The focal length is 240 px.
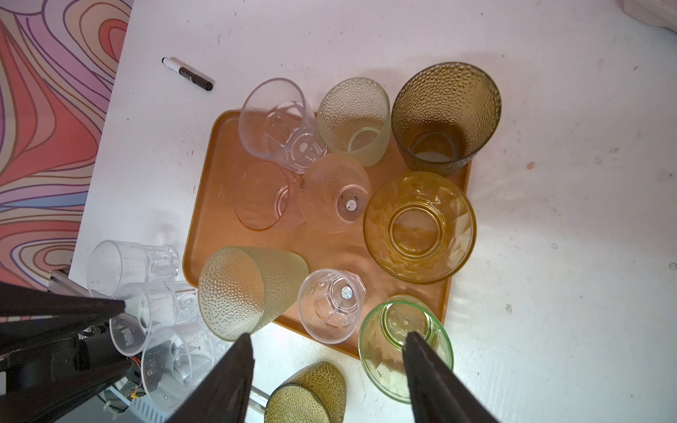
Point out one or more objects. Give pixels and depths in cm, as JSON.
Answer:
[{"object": "tray", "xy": [205, 234], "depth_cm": 38.6}]

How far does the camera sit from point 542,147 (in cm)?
23.8

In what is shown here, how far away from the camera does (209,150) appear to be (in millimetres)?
393

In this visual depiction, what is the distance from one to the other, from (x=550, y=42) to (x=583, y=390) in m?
0.313

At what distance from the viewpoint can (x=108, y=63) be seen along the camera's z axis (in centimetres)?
57.1

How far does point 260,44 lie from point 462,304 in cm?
45.5

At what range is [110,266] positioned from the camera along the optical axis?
354 mm

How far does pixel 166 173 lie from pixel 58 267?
0.400 meters

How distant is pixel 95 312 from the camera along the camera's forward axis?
150 mm

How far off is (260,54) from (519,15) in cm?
34.9

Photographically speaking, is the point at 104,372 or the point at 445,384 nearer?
the point at 445,384

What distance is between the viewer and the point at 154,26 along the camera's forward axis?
0.515 meters

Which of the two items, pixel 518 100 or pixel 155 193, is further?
pixel 155 193

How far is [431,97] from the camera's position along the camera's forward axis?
221 mm

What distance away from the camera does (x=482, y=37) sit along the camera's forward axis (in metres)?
0.271

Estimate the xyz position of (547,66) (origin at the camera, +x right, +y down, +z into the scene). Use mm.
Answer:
(231, -140, 245)

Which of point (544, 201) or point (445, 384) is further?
point (544, 201)

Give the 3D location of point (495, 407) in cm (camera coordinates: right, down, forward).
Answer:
(16.5, 17.7, 22.7)
